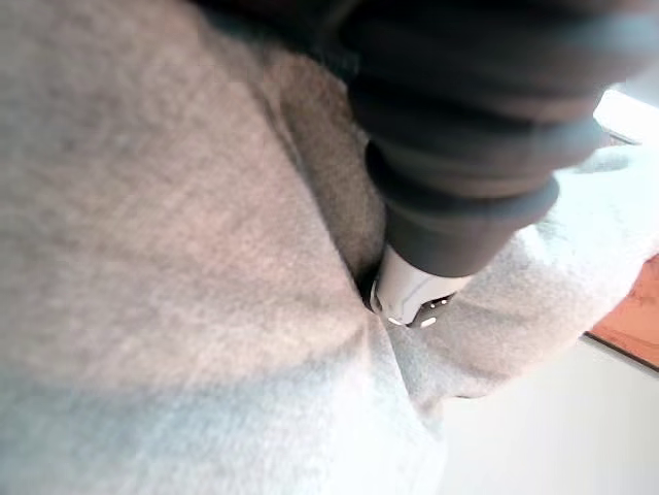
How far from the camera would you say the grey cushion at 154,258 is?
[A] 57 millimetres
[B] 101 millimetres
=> [A] 57 millimetres
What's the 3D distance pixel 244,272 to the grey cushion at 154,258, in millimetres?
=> 17 millimetres
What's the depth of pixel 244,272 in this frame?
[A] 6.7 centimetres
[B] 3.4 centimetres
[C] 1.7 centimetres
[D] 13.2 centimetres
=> [A] 6.7 centimetres
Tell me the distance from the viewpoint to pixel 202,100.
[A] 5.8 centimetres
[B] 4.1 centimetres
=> [A] 5.8 centimetres
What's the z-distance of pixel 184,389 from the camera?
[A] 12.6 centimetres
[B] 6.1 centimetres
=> [B] 6.1 centimetres
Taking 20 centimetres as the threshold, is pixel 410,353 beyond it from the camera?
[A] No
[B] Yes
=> [A] No
